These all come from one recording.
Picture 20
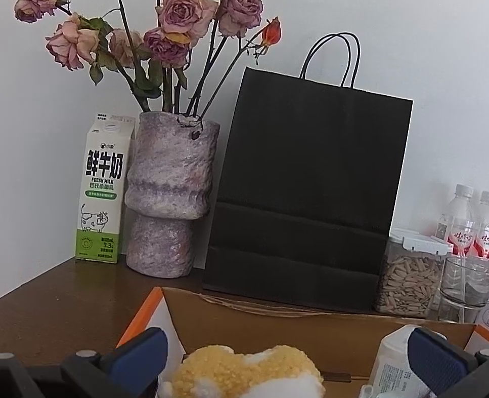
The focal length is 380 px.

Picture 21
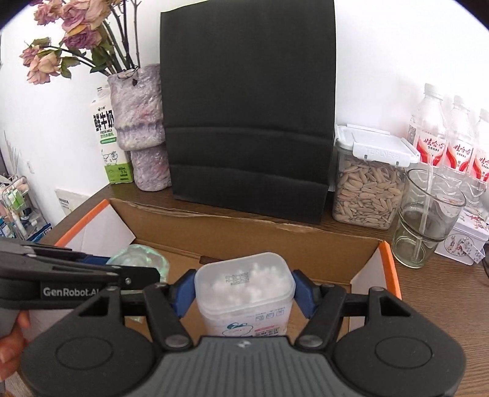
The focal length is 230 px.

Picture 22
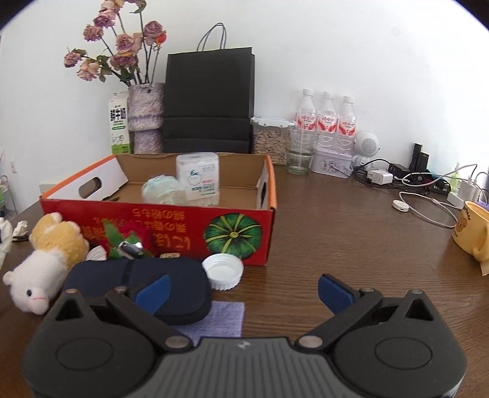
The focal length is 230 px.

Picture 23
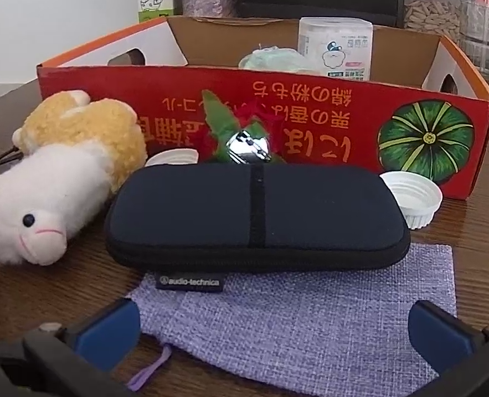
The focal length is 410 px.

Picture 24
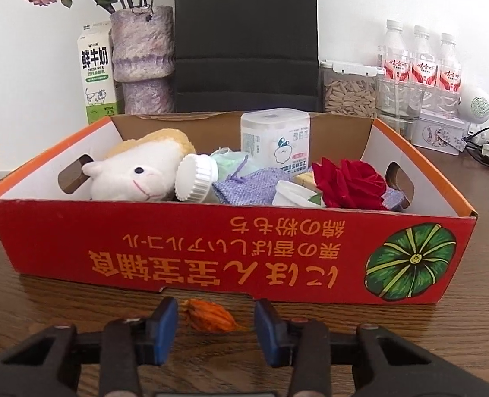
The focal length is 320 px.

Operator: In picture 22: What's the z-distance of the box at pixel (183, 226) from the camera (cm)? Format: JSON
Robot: {"result_cm": 22.4}
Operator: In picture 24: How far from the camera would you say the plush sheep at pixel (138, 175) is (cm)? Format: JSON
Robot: {"result_cm": 21.6}
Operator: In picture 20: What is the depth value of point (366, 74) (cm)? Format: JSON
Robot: {"result_cm": 60.7}
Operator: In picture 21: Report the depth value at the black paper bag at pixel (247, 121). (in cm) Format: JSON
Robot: {"result_cm": 27.1}
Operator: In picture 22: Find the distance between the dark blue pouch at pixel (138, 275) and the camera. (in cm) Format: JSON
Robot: {"result_cm": 17.3}
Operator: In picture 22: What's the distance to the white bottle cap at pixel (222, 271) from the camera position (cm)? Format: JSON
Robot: {"result_cm": 21.7}
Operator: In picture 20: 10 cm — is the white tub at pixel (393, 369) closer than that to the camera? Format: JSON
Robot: {"result": false}
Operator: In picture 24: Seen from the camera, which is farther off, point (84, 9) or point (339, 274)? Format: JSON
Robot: {"result": "point (84, 9)"}
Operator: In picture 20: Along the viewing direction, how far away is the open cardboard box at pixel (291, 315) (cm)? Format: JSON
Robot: {"result_cm": 32.1}
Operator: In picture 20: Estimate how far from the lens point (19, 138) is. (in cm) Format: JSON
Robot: {"result_cm": 66.2}
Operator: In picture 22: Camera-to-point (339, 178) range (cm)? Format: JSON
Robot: {"result_cm": 54.6}
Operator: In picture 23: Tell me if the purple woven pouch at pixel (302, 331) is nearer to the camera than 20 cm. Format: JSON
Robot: {"result": true}
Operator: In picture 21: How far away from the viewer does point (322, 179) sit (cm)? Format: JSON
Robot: {"result_cm": 27.6}
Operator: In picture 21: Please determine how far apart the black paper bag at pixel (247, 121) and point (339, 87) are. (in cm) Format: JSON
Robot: {"result_cm": 16.7}
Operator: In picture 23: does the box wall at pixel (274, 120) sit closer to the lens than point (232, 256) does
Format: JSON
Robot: {"result": false}
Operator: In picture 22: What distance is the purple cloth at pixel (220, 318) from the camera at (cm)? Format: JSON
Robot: {"result_cm": 17.9}
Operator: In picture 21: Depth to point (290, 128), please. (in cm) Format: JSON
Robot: {"result_cm": 25.4}
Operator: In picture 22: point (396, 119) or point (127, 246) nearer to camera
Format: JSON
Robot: {"result": "point (127, 246)"}
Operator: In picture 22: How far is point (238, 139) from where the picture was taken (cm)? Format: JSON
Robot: {"result_cm": 57.7}
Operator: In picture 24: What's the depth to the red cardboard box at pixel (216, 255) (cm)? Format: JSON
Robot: {"result_cm": 17.2}
